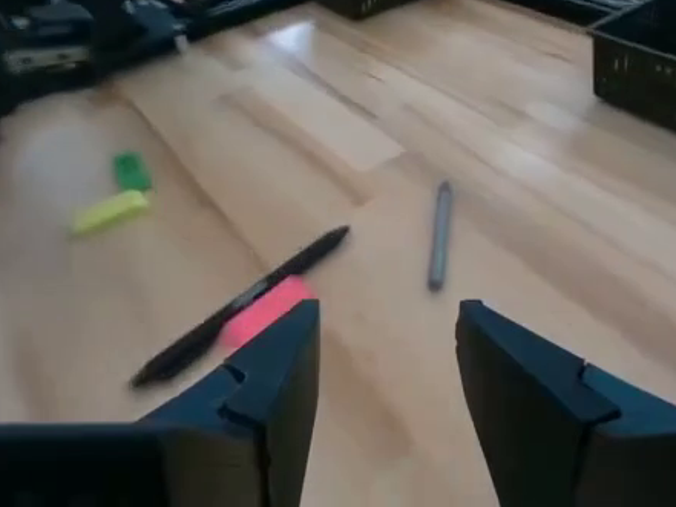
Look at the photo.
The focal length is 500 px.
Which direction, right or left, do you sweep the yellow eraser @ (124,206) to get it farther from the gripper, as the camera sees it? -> Left
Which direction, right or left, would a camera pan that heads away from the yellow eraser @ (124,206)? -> Right
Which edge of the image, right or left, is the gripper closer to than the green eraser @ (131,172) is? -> Right
